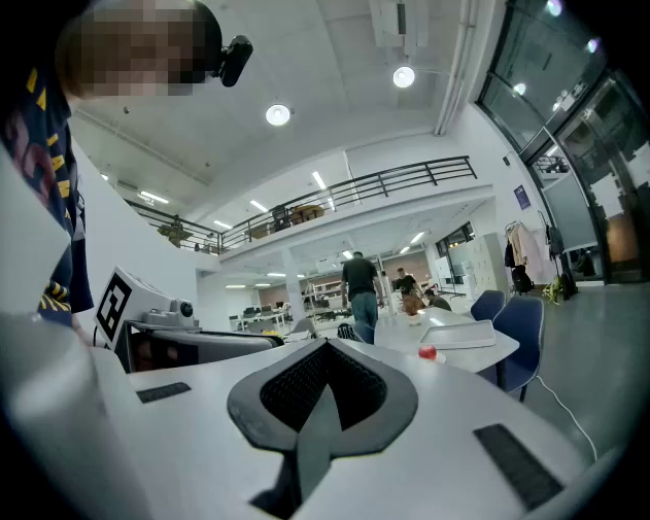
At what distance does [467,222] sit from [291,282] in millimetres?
5828

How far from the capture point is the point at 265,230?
4.16m

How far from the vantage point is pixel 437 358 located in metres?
0.51

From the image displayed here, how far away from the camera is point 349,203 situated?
3.66m

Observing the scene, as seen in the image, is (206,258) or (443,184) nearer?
(443,184)

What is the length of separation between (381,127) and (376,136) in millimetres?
317

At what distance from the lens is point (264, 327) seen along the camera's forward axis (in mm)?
1309

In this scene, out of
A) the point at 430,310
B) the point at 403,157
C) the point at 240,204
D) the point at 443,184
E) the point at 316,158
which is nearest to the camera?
the point at 430,310

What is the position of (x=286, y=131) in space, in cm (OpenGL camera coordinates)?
(-105.3, 353.5, -354.0)

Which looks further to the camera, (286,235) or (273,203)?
(273,203)

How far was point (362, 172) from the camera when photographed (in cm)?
369.8

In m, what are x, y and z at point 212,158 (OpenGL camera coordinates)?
(-3.482, 3.179, -3.761)

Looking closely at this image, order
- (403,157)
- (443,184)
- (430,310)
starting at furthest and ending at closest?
(403,157) → (443,184) → (430,310)

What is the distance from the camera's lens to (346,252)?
5130 mm

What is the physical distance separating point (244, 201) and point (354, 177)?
4.89 m

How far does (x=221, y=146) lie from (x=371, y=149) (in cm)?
431.6

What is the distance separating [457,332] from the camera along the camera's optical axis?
2.131 ft

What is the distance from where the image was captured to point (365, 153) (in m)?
3.76

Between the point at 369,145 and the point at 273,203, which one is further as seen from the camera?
the point at 273,203

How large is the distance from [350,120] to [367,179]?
179.3 centimetres

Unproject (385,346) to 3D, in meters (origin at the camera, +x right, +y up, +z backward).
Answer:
(0.365, -0.521, -0.829)

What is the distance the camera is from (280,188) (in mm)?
5904

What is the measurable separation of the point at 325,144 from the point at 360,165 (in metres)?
1.16
